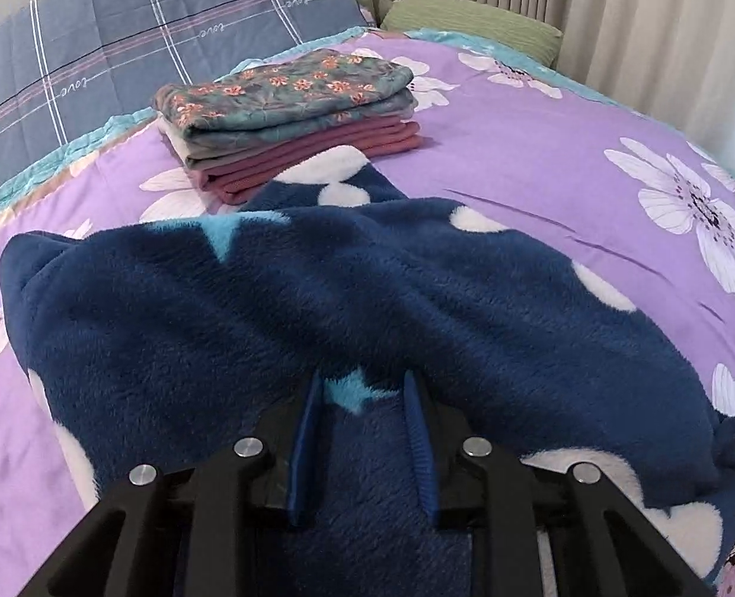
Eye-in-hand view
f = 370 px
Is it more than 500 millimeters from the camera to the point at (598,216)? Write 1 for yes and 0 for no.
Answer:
0
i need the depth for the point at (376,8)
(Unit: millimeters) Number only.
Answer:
1015
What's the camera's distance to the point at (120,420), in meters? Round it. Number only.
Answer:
0.08
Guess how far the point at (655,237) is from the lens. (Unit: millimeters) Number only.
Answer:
227
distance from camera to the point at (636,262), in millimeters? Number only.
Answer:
214
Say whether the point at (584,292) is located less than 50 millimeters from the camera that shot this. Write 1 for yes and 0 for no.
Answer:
0
